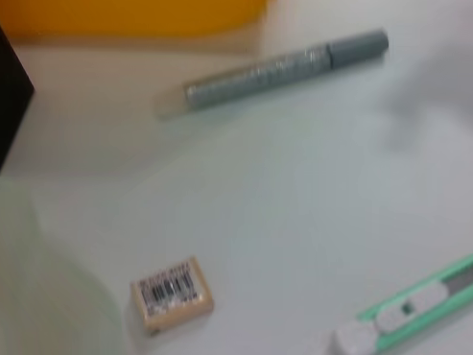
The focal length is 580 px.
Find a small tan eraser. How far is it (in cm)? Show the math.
Pixel: (174, 295)
Opposite edges: (138, 309), (205, 282)
Size in the image = √((205 − 138)² + (309 − 282)²) = 72 px
True size ≈ 3.1 cm
Depth = focal length × true size / size in the image = 580 × 3.1 / 72 = 25.0 cm
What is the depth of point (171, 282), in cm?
25.8
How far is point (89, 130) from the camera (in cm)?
32.6
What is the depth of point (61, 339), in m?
0.232
